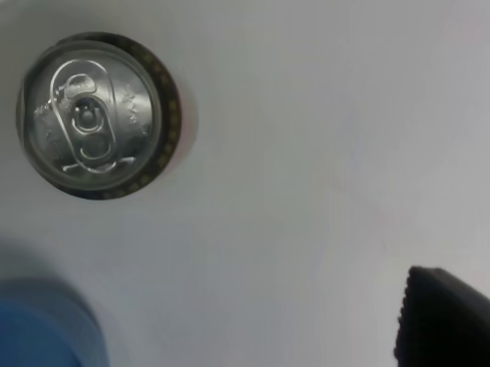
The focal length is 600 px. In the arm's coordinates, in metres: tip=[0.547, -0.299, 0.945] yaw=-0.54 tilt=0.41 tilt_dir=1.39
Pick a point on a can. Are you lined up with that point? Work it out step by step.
Can: at (99, 106)
Where the gripper would land: (245, 212)
Gap right in the picture ≈ -0.048 m
Gap up in the picture ≈ 0.049 m
Picture right, in the arm's axes = (cos(yaw), sin(yaw)) = (cos(-0.54), sin(-0.54)) = (0.858, -0.514)
Picture up, in the arm's axes = (-sin(yaw), cos(yaw)) = (0.514, 0.858)
Move = gap right × picture right + gap up × picture up = -0.048 × (0.858, -0.514) + 0.049 × (0.514, 0.858) = (-0.016, 0.067) m
Goal = tip + move = (0.547, -0.299) + (-0.016, 0.067) = (0.531, -0.232) m
Length of the move = √((-0.016)² + 0.067²) = 0.069 m
Lined up (within 0.02 m)? 0.069 ≥ 0.02, so no
